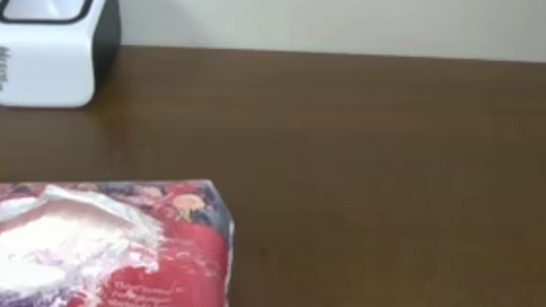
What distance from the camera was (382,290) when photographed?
0.345 meters

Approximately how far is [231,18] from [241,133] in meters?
0.176

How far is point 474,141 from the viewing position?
1.569 feet

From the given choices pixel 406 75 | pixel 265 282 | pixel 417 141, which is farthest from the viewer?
pixel 406 75

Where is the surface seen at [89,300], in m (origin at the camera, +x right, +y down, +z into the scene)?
(-0.071, 0.058, 0.263)

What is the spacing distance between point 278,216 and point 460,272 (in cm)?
11.7

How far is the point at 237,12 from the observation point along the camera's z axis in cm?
61.9

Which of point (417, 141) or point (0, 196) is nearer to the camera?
point (0, 196)

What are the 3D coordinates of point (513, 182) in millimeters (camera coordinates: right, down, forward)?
(169, 21, 430)

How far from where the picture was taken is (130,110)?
0.531 metres

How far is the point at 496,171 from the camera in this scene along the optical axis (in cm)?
44.3

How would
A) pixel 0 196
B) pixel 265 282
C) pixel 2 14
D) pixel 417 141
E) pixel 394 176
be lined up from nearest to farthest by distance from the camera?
pixel 0 196 → pixel 265 282 → pixel 394 176 → pixel 417 141 → pixel 2 14

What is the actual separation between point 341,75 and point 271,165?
0.165m

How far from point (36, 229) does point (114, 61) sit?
33.6cm

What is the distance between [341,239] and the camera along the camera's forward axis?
1.258ft

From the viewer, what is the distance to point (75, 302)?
0.262 metres

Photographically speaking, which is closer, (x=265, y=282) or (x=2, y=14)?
(x=265, y=282)

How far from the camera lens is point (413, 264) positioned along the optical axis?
362mm

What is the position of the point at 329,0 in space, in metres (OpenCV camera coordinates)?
(0.056, -0.146, 0.601)

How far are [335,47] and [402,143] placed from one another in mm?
181

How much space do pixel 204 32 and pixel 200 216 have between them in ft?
1.160

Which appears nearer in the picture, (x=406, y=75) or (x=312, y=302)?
(x=312, y=302)

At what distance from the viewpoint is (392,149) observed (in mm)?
469
